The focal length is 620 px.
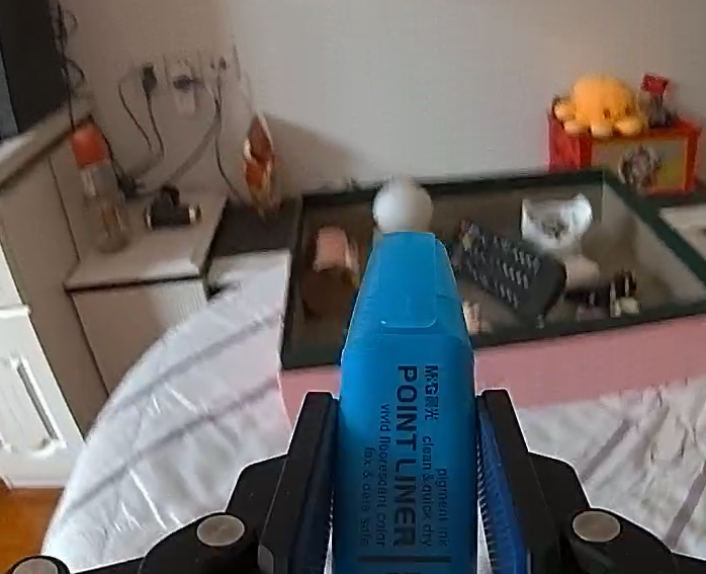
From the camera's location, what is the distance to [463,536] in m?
0.099

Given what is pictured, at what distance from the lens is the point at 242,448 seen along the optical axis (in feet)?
1.152

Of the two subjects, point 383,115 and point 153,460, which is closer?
point 153,460

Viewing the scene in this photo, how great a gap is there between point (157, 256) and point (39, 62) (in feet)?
1.635

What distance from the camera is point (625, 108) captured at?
1.231m

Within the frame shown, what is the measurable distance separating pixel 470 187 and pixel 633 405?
257mm

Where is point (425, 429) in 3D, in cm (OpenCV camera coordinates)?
(1.2, 2.5, 10.6)

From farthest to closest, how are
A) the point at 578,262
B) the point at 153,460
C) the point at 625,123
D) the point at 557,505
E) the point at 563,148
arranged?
the point at 563,148 → the point at 625,123 → the point at 578,262 → the point at 153,460 → the point at 557,505

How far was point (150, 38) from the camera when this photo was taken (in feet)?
4.283

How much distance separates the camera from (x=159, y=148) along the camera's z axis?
4.653ft

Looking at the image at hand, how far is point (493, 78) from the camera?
138.9 cm

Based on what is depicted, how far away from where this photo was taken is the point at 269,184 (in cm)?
139.2

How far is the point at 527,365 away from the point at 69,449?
3.766 ft

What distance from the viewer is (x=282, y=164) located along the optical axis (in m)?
1.472

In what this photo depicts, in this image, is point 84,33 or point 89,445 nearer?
point 89,445

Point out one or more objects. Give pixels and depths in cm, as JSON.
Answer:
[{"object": "blue plastic highlighter pen", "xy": [408, 496], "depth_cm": 10.0}]

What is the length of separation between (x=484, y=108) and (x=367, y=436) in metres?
1.426

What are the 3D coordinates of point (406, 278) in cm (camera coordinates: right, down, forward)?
(1.1, -0.2, 12.9)
